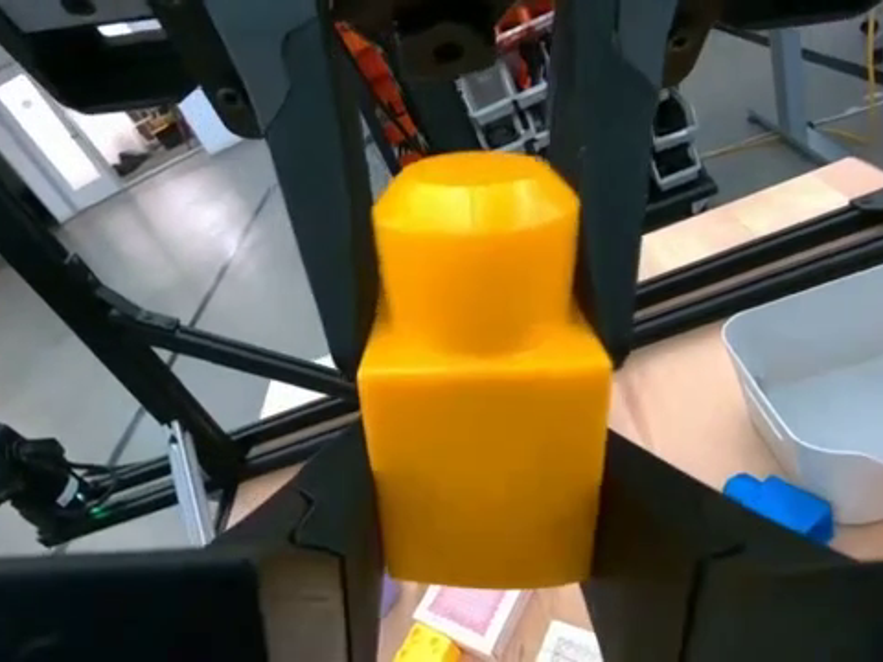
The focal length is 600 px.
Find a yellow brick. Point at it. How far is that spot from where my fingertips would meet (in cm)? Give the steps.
Where the fingertips would meet: pixel (477, 436), depth ≈ 10.9 cm
Yellow brick: pixel (477, 368), depth ≈ 7.5 cm
Ahead = object depth − fingertip depth = 7.5 − 10.9 = -3.4 cm
Right of the fingertips ≈ -0.3 cm
Down from the fingertips ≈ -1.4 cm
Distance = √(ahead² + right² + down²) = √((-3.4)² + (-0.3)² + (-1.4)²) = 3.7 cm
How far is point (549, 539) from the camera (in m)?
0.084
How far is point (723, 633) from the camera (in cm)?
5.7
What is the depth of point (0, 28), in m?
0.116
